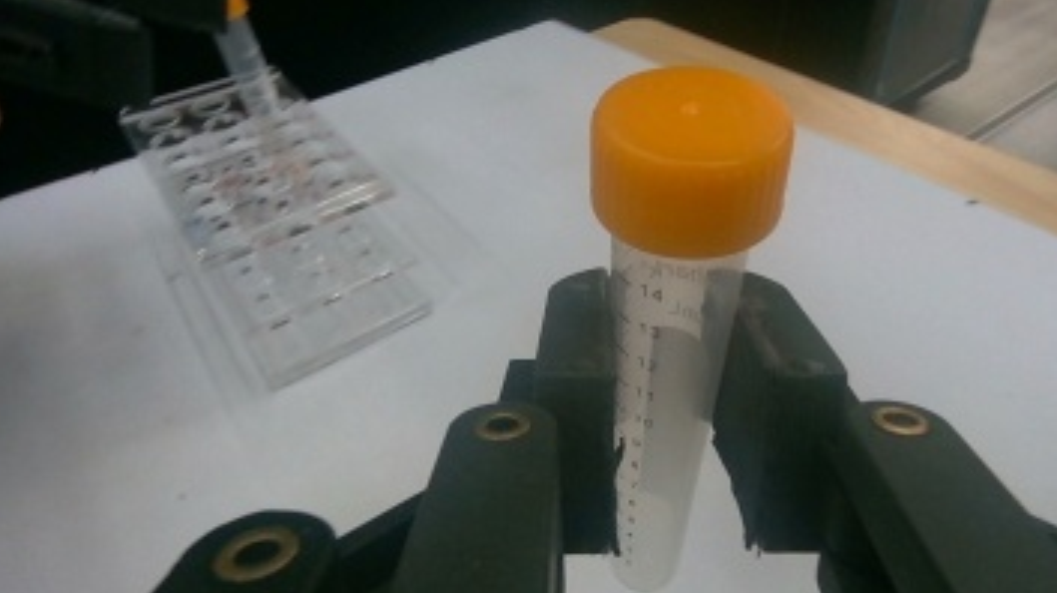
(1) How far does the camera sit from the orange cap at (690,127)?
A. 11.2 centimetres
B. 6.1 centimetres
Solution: B. 6.1 centimetres
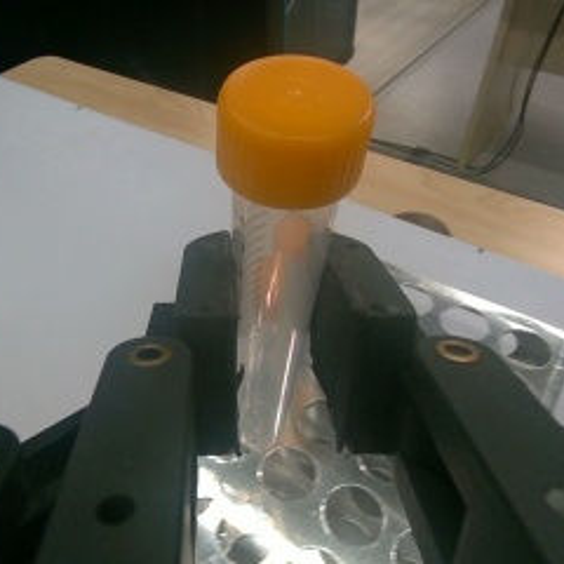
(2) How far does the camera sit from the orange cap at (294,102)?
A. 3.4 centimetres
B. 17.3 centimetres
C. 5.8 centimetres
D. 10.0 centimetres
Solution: C. 5.8 centimetres
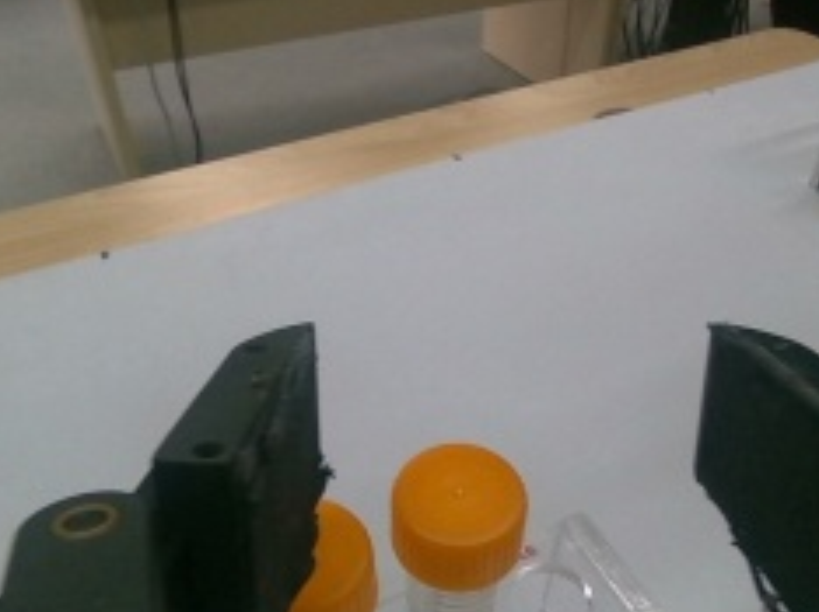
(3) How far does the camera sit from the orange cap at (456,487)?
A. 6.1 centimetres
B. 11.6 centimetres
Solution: B. 11.6 centimetres
